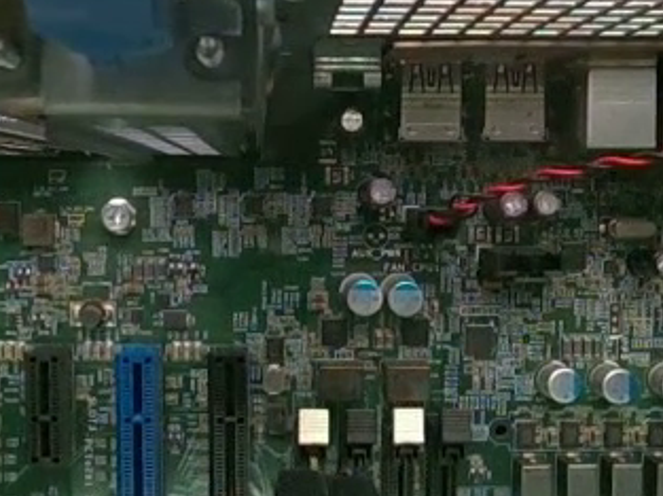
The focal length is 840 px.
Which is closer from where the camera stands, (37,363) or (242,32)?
(242,32)

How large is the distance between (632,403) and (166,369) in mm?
108

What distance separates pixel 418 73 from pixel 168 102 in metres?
0.101

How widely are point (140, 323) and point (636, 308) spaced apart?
4.51 inches

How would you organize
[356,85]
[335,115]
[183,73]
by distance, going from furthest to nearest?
[335,115], [356,85], [183,73]

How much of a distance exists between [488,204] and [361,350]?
0.144ft

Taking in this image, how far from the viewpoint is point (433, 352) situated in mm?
195

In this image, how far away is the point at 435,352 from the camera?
19.5 centimetres

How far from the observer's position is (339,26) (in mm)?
145

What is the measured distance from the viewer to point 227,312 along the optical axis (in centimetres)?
19.1

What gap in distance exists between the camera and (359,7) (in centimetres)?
13.0

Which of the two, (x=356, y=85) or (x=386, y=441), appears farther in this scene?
(x=386, y=441)

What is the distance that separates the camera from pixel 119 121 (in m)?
0.088

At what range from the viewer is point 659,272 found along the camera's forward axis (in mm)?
187

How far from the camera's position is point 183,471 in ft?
0.632

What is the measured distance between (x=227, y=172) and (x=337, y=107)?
29mm

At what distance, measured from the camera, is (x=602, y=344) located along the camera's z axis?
0.198 meters

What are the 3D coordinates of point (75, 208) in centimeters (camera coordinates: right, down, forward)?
(-5.9, -0.9, 18.7)

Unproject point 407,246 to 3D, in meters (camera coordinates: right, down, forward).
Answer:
(0.017, 0.000, 0.193)

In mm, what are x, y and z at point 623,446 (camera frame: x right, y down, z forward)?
(68, 46, 200)

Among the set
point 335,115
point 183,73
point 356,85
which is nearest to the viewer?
point 183,73

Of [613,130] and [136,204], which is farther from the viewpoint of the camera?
[136,204]

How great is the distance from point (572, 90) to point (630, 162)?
24 millimetres
